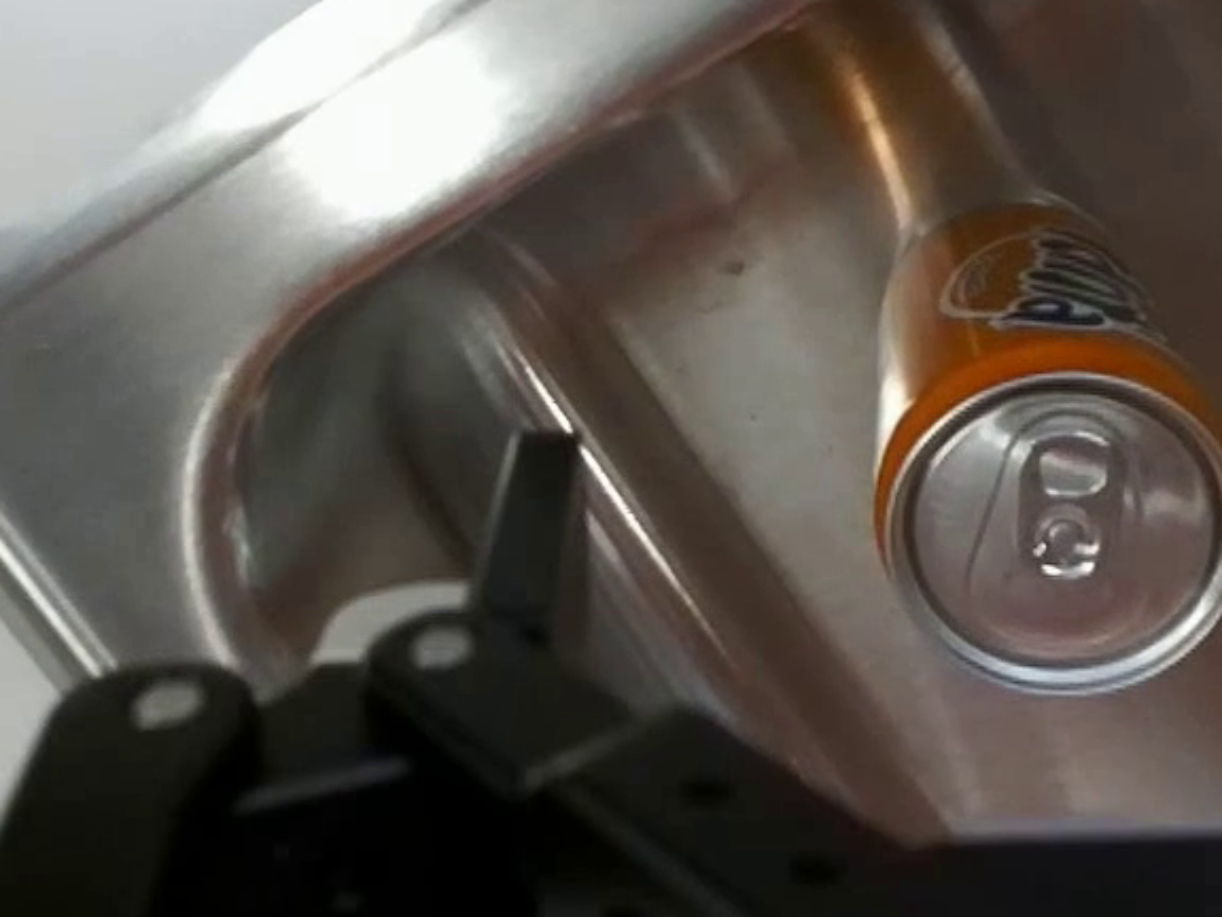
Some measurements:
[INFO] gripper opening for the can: 2.0 inches.
